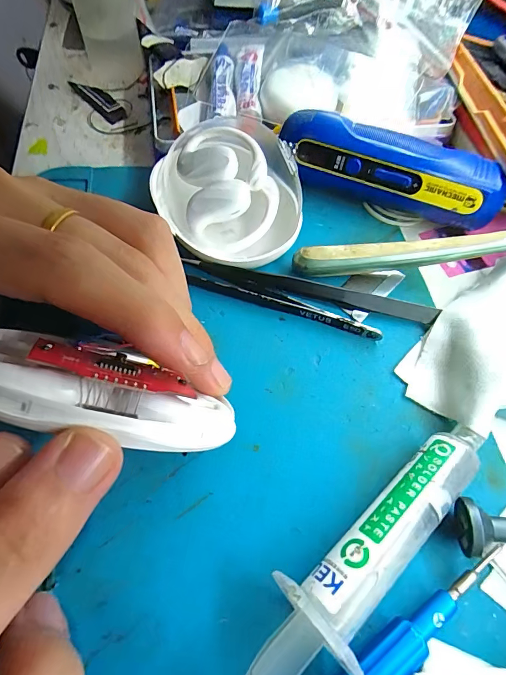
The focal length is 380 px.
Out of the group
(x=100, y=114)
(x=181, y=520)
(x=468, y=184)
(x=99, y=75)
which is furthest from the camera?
(x=99, y=75)

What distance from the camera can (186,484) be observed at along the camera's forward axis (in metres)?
0.14

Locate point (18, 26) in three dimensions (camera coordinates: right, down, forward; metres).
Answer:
(-0.279, -0.371, 0.448)

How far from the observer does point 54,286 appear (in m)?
0.10

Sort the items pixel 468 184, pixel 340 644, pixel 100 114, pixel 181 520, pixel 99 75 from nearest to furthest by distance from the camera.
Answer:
pixel 340 644 < pixel 181 520 < pixel 468 184 < pixel 100 114 < pixel 99 75

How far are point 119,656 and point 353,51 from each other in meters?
0.32

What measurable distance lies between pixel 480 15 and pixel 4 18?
0.52 metres

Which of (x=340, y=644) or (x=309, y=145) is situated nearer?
(x=340, y=644)

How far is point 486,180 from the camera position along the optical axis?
17.5 centimetres

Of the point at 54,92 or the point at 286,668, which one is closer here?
the point at 286,668

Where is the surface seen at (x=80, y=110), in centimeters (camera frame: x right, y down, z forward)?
(-11.2, -14.8, 24.5)

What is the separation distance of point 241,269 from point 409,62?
0.18 metres

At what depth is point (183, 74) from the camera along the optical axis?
24.0 cm

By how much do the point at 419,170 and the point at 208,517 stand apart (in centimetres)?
17.7

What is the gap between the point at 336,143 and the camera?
0.611ft

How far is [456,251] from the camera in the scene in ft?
0.56

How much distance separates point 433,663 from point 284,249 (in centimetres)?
15.7

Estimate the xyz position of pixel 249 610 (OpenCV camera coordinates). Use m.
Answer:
(-0.001, 0.085, 0.118)

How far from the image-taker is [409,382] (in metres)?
0.16

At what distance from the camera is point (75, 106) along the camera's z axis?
9.71 inches

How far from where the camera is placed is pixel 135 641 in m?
0.11

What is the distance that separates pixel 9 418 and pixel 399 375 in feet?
0.46

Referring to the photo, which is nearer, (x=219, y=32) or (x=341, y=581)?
(x=341, y=581)
